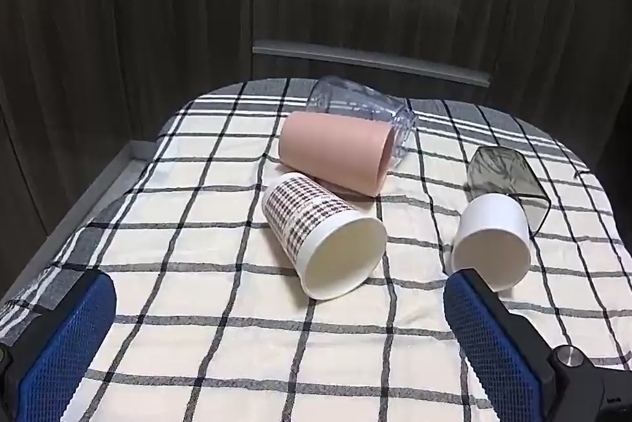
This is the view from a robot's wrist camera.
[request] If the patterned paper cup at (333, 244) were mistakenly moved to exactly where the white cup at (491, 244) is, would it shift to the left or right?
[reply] Right
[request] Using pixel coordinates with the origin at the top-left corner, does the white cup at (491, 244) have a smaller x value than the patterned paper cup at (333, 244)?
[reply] No
